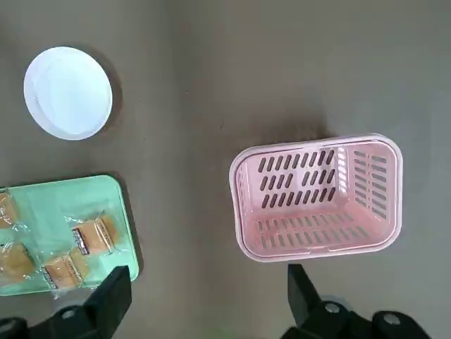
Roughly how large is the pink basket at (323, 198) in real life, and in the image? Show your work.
True size ≈ 27.4 cm
Opposite edges: (234, 207), (401, 189)
Size in pixels = sqrt((401 - 234)^2 + (207 - 189)^2) = 168 px
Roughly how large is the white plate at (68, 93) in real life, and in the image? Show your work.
True size ≈ 18.6 cm
Opposite edges: (34, 59), (101, 127)
Size in pixels = sqrt((101 - 34)^2 + (127 - 59)^2) = 95 px
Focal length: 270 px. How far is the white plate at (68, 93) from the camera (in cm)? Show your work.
Distance = focal length * true size / size in pixels = 270 * 18.6 / 95 = 52.9 cm
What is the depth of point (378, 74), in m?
0.540
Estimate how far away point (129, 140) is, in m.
0.589
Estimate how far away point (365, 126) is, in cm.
56.2
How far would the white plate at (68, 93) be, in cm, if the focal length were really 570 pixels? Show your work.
Distance = focal length * true size / size in pixels = 570 * 18.6 / 95 = 111.6 cm
